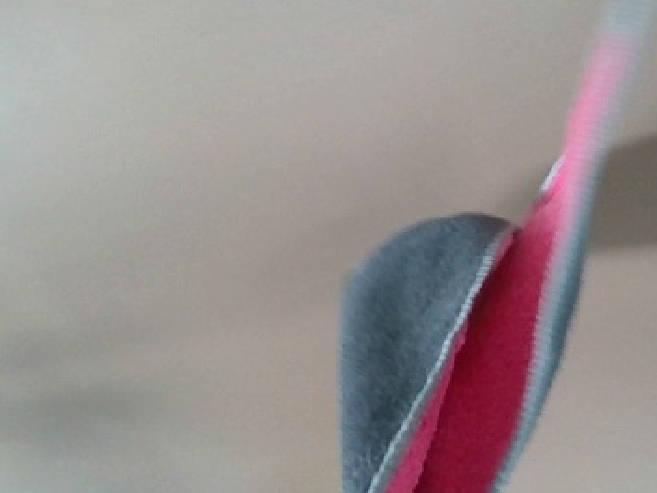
1. Hey, which is nearer the camera, pixel (529,135) or pixel (131,297)?
Pixel (529,135) is closest.
2. What's the depth of pixel (40,197) in this frame?
About 0.698 m from the camera.
3. From the camera, how far is pixel (40,118)?
The depth is 0.653 m.
4. I'd like the distance from the camera to pixel (331,445).
The depth is 0.682 m.
5. Guess how far pixel (641,394) is from the lens.
The camera is 0.514 m from pixel (641,394).
6. Find the distance between pixel (258,471) and the camera.
About 0.750 m.
